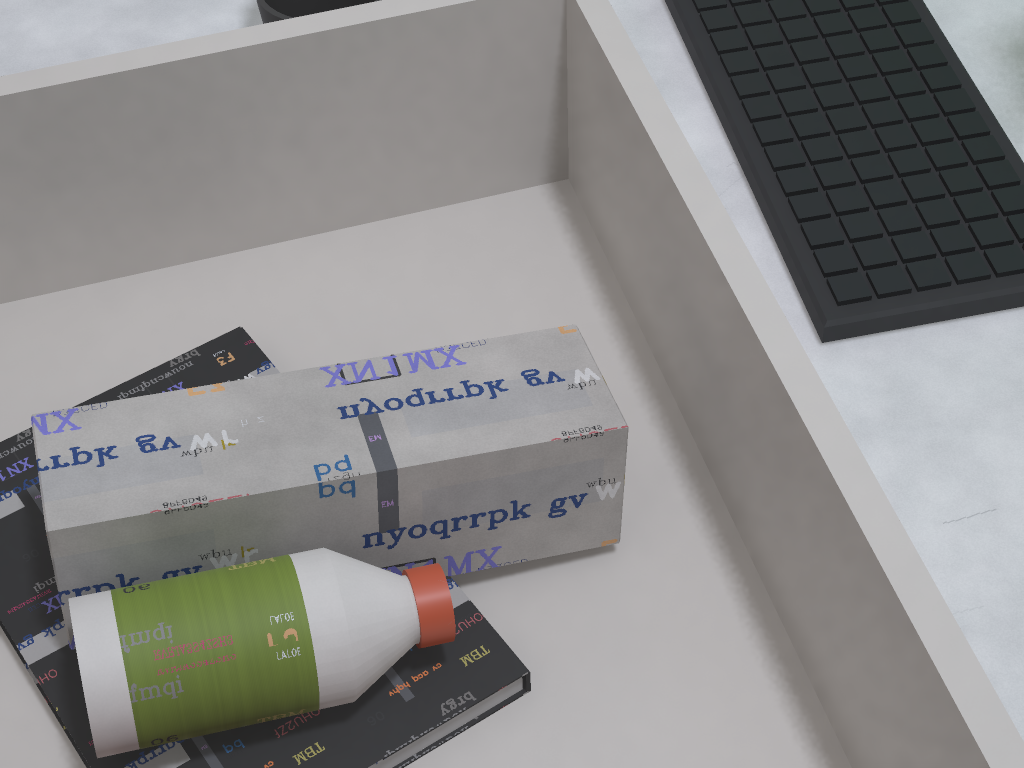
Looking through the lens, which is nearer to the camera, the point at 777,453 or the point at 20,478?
the point at 777,453

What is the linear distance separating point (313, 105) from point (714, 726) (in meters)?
0.336

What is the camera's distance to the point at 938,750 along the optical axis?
593 mm

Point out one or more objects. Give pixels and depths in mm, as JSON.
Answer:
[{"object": "box", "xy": [341, 466], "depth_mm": 692}]

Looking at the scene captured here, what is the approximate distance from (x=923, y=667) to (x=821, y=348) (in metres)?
0.270

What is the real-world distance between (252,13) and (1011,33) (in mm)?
413

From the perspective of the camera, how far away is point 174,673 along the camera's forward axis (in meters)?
0.644

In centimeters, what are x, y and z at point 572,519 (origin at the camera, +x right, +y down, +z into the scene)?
(2.4, 5.4, 73.5)

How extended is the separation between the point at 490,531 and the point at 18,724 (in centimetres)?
19.7

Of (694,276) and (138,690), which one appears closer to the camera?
(138,690)

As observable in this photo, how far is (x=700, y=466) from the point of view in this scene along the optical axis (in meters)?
0.788

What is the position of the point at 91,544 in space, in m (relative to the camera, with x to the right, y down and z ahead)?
(-0.153, 0.059, 0.673)

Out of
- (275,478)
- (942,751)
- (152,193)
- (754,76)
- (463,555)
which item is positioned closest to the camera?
(942,751)

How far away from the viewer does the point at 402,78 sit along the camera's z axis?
84.2cm

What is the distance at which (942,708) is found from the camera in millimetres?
581

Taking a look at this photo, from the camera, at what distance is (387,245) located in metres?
0.888

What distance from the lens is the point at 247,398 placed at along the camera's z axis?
2.367 feet

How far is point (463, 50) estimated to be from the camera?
841 mm
